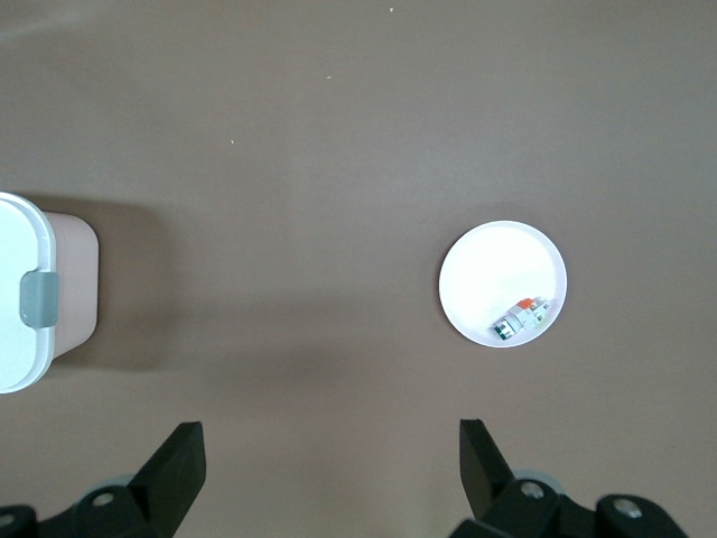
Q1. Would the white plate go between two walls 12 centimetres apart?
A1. no

